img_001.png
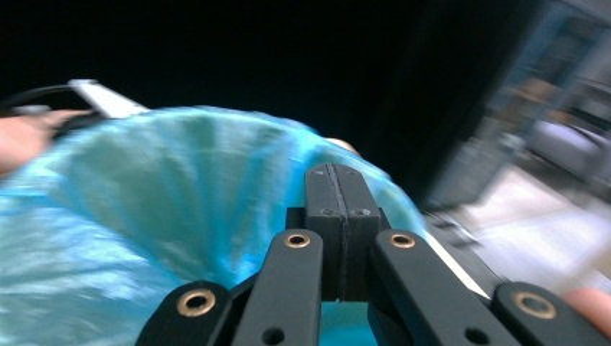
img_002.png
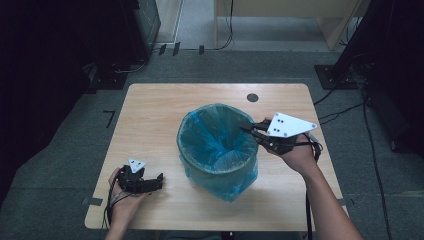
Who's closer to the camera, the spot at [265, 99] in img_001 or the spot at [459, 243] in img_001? The spot at [265, 99] in img_001
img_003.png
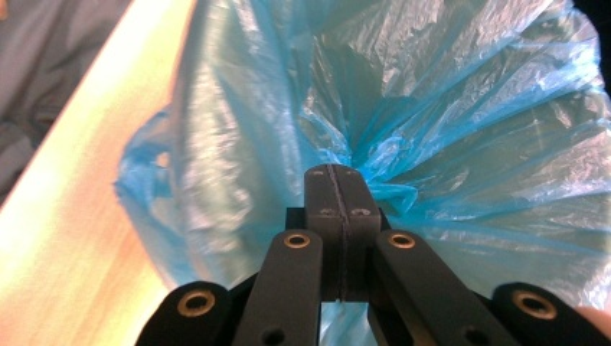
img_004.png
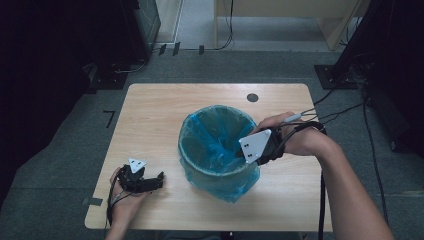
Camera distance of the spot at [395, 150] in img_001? 1.53 metres
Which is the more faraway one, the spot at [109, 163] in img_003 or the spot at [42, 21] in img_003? The spot at [42, 21] in img_003
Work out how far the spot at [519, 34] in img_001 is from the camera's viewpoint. 1.15 metres
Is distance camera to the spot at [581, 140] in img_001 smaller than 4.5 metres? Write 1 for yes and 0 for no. 1
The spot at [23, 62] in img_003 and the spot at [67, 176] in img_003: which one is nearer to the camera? The spot at [67, 176] in img_003
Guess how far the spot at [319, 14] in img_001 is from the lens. 1.17 metres
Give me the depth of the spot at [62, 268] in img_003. 0.23 metres
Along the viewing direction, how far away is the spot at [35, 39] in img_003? 0.30 metres
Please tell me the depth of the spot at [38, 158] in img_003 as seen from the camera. 0.23 metres
